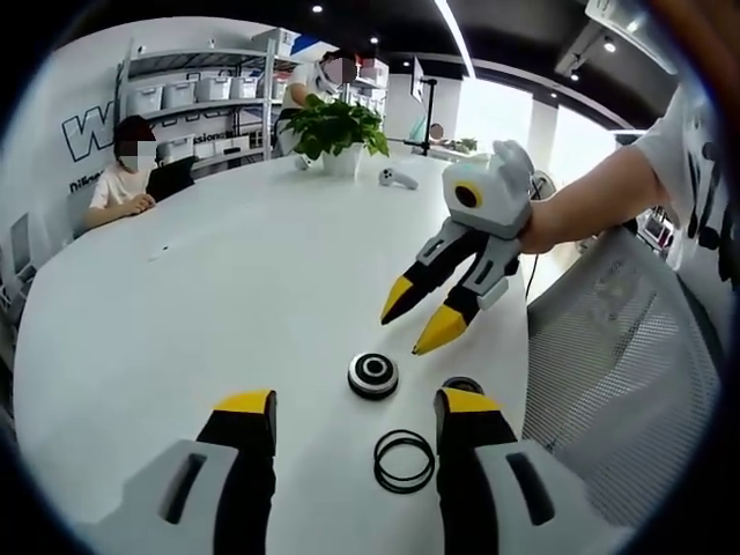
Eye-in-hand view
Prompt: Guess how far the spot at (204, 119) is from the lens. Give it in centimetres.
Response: 175 centimetres

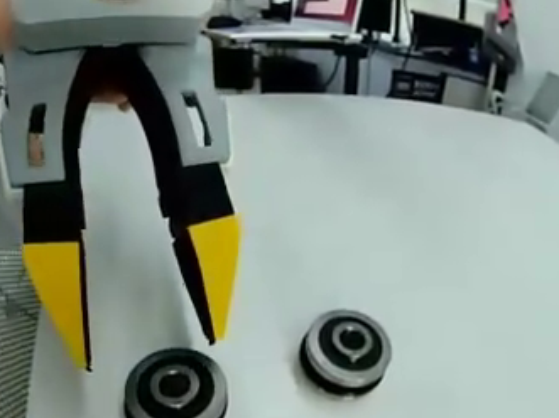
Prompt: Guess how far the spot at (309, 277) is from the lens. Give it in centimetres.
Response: 22 centimetres

